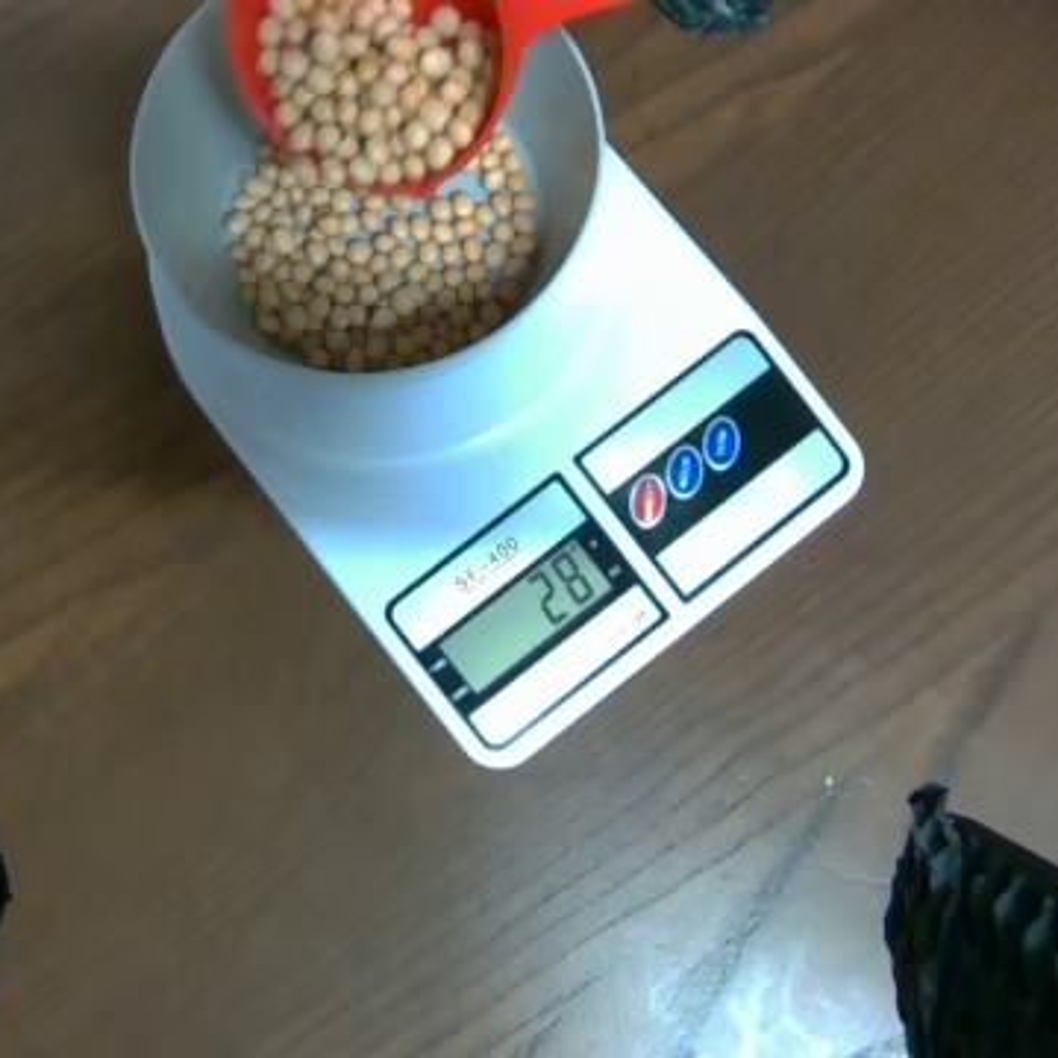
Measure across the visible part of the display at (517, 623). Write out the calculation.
Physical size ~ 5.2 cm
Opposite edges: (459, 669), (596, 562)
Apparent size = sqrt((596 - 459)**2 + (669 - 562)**2) = 174 px
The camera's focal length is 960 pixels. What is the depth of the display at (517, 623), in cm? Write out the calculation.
Distance from the camera = focal length * physical size / apparent size = 960 * 5.2 / 174 = 28.7 cm
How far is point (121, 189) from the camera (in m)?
0.329
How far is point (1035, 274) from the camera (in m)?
0.312
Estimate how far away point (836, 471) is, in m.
0.289
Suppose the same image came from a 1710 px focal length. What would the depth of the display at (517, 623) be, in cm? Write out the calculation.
Distance from the camera = focal length * physical size / apparent size = 1710 * 5.2 / 174 = 51.1 cm
